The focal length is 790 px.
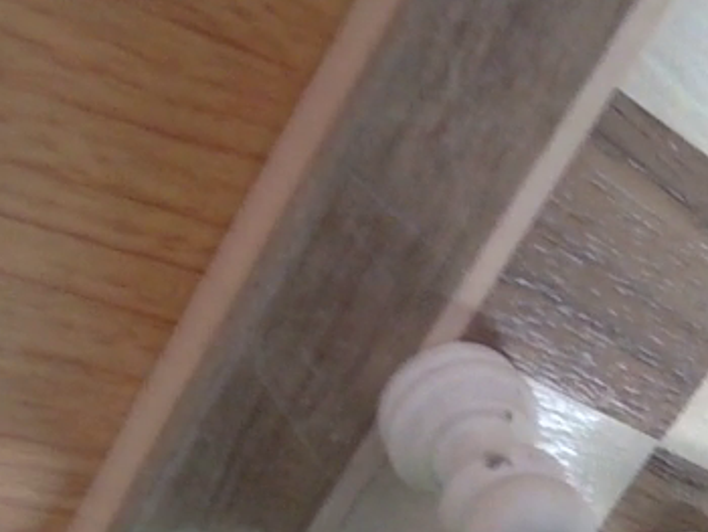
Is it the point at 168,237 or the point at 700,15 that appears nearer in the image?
the point at 700,15

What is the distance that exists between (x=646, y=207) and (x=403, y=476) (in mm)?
37

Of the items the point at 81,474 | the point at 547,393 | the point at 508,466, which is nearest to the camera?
the point at 508,466

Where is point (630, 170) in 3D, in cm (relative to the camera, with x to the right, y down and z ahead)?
(2.8, -1.0, 7.8)

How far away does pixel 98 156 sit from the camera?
0.095m

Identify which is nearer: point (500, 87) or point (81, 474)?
point (500, 87)

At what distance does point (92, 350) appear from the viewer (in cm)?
10.2

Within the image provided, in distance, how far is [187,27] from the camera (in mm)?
93

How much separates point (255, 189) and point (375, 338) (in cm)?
2.6

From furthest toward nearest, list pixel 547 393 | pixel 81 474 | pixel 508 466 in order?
pixel 81 474
pixel 547 393
pixel 508 466

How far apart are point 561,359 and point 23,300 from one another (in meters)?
0.063

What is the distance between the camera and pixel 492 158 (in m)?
0.076

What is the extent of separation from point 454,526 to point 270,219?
0.113 feet

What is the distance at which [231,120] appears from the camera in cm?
9.6

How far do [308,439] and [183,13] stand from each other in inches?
1.90

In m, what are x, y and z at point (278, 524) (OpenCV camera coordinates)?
(-0.008, 0.028, 0.085)

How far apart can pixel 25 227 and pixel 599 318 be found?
66 mm

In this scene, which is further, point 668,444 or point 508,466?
point 668,444

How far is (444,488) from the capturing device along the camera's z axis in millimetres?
68

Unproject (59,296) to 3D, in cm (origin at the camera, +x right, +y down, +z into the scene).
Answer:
(-3.5, 0.4, 9.9)

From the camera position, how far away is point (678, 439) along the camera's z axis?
91 millimetres

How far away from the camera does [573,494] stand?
61 mm

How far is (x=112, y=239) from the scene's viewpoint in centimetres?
9.8
